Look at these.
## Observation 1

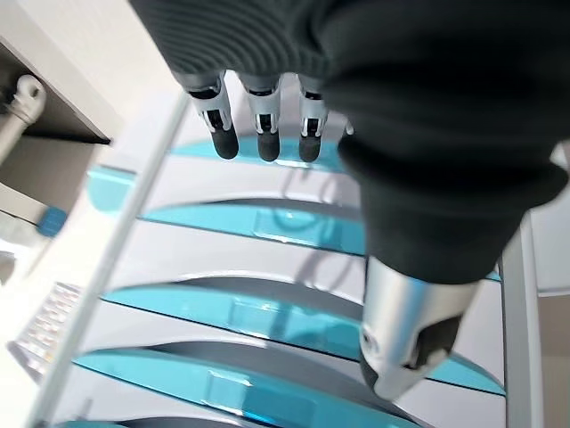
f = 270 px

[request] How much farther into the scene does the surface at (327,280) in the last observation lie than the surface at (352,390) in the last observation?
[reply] 4.1 cm
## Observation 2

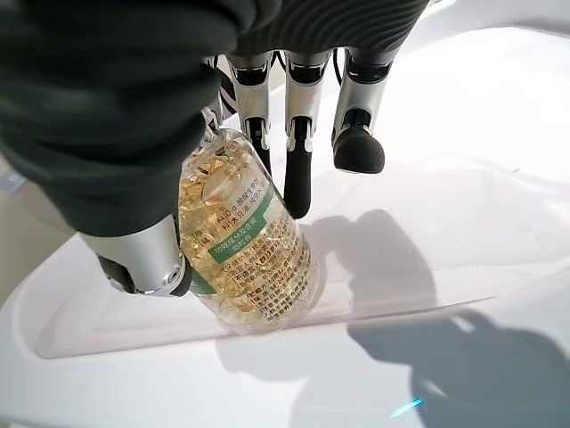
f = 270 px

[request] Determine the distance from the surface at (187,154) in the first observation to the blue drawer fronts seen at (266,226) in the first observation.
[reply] 16.6 cm
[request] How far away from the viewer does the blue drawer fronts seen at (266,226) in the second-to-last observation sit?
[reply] 29.9 cm
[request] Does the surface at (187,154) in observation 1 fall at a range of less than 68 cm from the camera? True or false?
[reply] true
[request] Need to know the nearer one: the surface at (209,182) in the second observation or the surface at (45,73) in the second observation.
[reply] the surface at (45,73) in the second observation
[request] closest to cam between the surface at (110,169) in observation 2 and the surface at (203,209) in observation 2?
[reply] the surface at (110,169) in observation 2
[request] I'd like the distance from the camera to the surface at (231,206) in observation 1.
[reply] 32.1 cm
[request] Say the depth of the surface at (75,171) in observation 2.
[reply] 4.3 cm
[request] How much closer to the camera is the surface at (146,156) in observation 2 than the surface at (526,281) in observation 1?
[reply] 19.1 cm
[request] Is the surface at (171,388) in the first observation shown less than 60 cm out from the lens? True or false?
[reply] true
